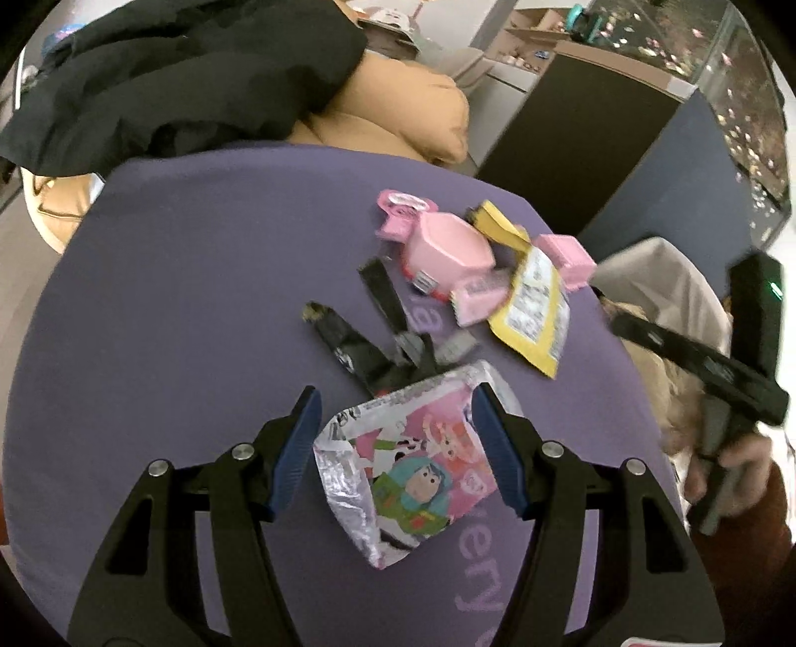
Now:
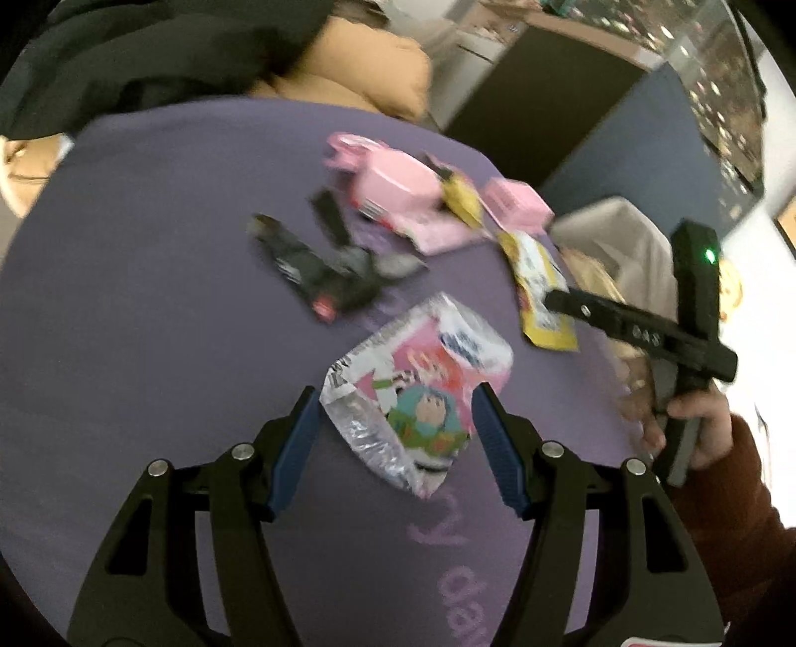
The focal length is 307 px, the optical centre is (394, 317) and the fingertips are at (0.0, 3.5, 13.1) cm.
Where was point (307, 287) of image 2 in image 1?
[367, 379]
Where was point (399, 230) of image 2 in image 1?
[450, 301]
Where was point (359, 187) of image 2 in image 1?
[411, 256]
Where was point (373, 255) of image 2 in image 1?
[431, 343]
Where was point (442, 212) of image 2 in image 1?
[491, 277]
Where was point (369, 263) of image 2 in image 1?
[428, 352]
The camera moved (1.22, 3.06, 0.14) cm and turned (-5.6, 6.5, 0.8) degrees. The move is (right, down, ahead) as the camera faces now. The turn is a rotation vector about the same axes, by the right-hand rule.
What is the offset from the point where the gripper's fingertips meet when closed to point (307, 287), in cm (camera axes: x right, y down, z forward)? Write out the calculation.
In image 1: (367, 379)
Lens distortion: small
Without the rotation = (367, 379) rotated by (5.6, -6.5, -0.8) degrees = (333, 350)
Shift in y = 350 − 287 = 63 px
Pixels from centre = 350 − 317 = 33 px
Depth = (focal length × move down − pixels from centre × move ahead) ÷ shift = (307 × 3.06 − 33 × 0.14) ÷ 63 = (939.42 − 4.62) ÷ 63 = 934.8 ÷ 63 = 14.8 cm
Right of the camera = (x − centre x) × depth ÷ focal length = (307 − 394) × 14.8 ÷ 307 = -4.2 cm
Down from the camera = (y − centre y) × depth ÷ focal length = (287 − 317) × 14.8 ÷ 307 = -1.4 cm
Offset = (right, down, depth) − fingertips = (-4.2, -1.4, 14.8) − (0.0, 3.5, 13.1) = (-4.2, -4.9, 1.7) cm
Between the fingers? no
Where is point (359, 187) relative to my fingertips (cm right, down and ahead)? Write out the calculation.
In image 1: (411, 256)
Lens distortion: too large to triangulate
Estimated depth ≈ 20.5 cm
Right of the camera ≈ -2.5 cm
Down from the camera ≈ -9.4 cm
Offset = (right, down, depth) − fingertips = (-2.5, -9.4, 20.5) − (0.0, 3.5, 13.1) = (-2.5, -12.9, 7.4) cm
Between the fingers? no
